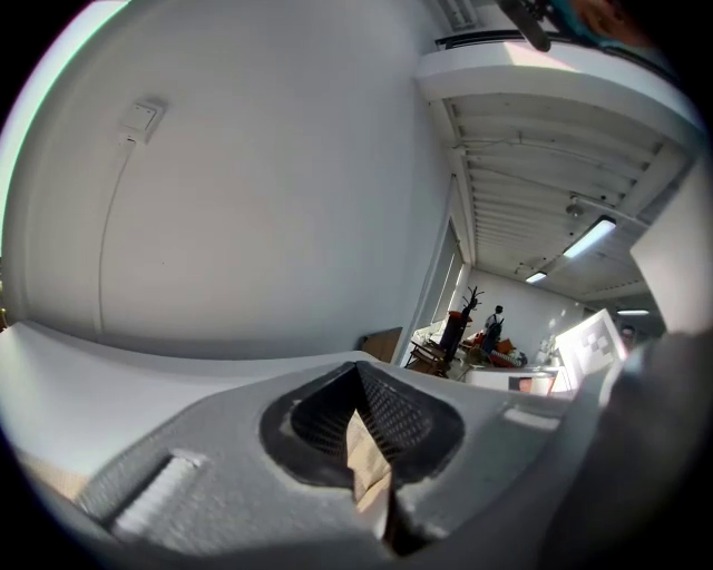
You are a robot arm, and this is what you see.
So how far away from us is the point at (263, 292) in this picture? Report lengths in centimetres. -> 47.9 cm
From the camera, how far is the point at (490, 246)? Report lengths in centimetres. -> 334.3 cm
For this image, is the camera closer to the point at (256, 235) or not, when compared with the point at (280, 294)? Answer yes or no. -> yes
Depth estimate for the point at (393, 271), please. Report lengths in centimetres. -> 105.7 cm
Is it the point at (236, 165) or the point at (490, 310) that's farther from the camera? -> the point at (490, 310)
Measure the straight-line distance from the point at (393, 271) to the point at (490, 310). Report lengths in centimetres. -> 516.2 cm
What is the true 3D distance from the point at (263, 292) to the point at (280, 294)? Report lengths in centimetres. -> 5.8 cm
